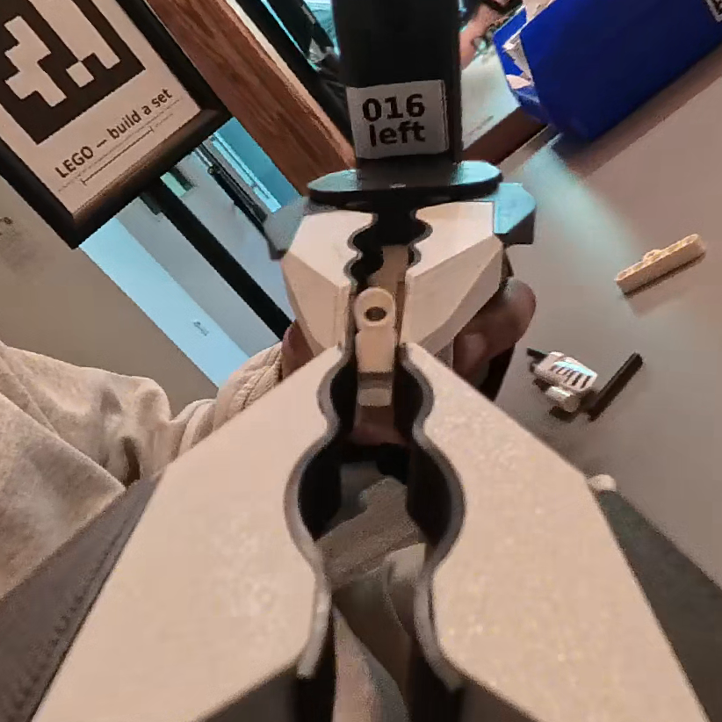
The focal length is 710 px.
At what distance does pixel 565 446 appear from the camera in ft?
0.874

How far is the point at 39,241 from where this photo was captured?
418.9 cm

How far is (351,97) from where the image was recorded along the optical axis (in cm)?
28.3

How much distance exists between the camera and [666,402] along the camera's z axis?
245 mm

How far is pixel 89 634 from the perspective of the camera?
72 mm

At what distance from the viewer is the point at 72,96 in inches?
28.05

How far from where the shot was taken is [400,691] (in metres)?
0.280

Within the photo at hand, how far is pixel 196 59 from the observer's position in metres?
1.920

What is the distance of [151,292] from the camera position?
4.588m
